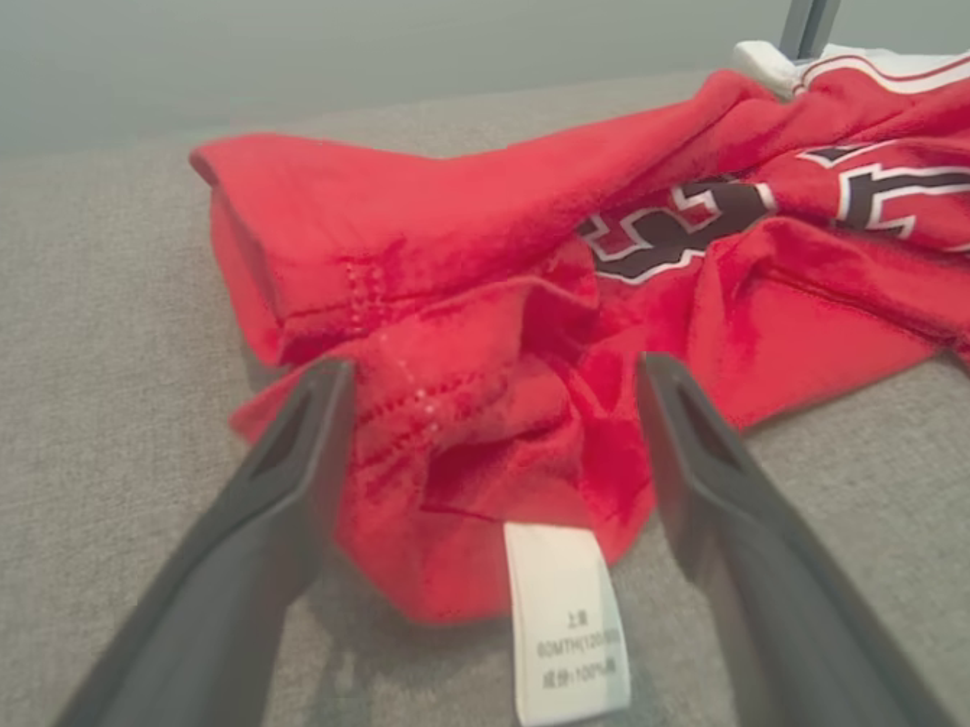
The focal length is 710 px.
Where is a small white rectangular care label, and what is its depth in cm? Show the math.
Location: (565, 626)
Opposite edges: (562, 528), (574, 719)
Apparent size = sqrt((574 - 562)**2 + (719 - 528)**2) = 191 px
True size ~ 3.1 cm
Depth = focal length * true size / apparent size = 710 * 3.1 / 191 = 11.5 cm
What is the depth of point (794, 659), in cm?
6.2
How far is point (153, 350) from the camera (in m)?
0.186
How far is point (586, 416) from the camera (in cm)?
14.6
